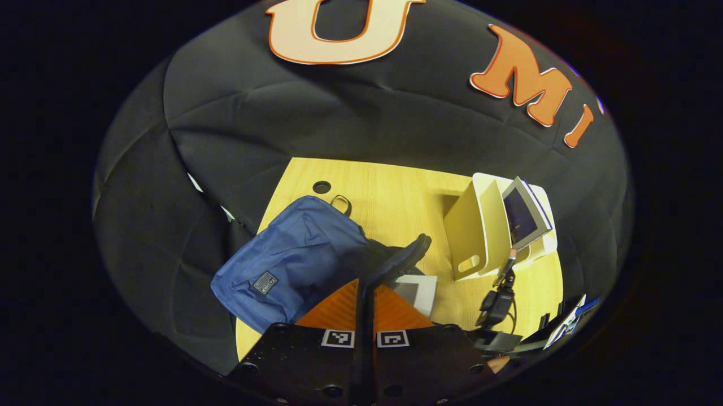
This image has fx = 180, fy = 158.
### Which is the more faraway one, the surface at (413, 131) or the surface at (403, 106)?
The surface at (413, 131).

### Which is the more faraway one, the surface at (412, 192) or the surface at (227, 304)?
The surface at (412, 192).

### Which is the more faraway one, the surface at (288, 82) or the surface at (450, 288)?
The surface at (450, 288).

